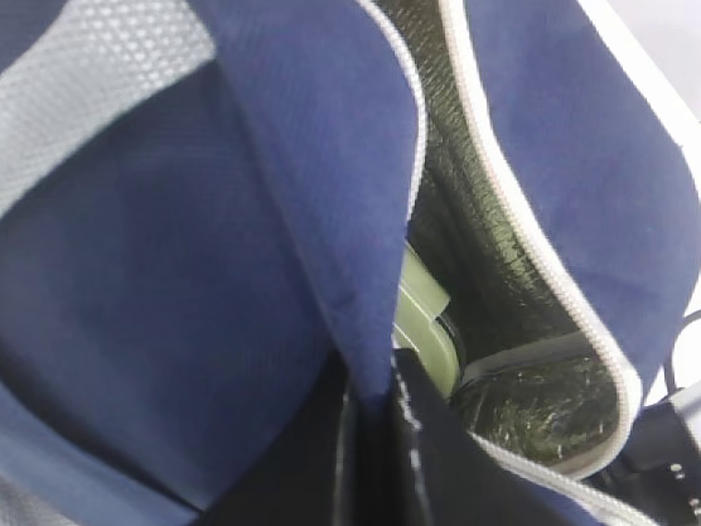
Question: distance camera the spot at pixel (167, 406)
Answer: Around 5.0 inches.

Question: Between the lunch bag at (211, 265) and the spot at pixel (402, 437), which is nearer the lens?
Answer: The spot at pixel (402, 437).

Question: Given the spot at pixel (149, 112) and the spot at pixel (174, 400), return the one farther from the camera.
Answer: The spot at pixel (174, 400).

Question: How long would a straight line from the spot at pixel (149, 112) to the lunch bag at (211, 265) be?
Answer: Around 1.1 inches.

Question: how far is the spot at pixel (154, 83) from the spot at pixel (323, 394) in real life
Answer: Around 2.3 inches.

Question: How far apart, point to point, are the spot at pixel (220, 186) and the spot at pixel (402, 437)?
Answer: Around 2.0 inches.

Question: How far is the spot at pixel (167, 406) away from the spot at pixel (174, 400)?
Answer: Around 0.1 inches.

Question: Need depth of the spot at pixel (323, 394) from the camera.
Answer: Around 4.2 inches.

